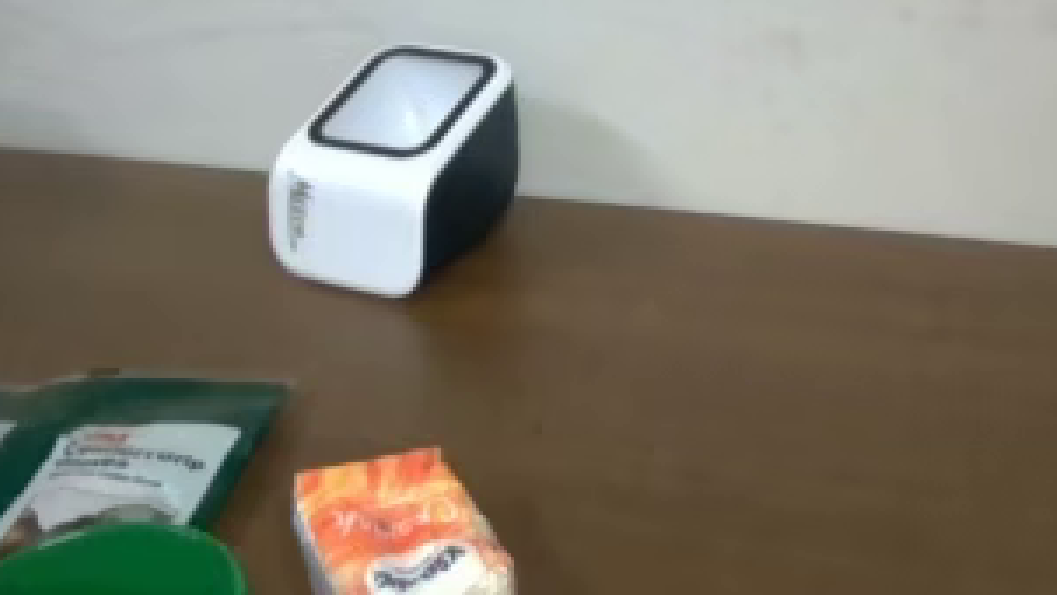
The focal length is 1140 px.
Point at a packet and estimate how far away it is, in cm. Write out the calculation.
Position in the image: (411, 561)
Opposite edges: (317, 578), (487, 521)
Apparent size = √((487 − 317)² + (578 − 521)²) = 179 px
True size ≈ 5.3 cm
Depth = focal length × true size ÷ apparent size = 1140 × 5.3 ÷ 179 = 33.8 cm
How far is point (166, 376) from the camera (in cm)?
48.5
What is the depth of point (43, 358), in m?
0.497
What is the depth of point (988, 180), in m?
0.596
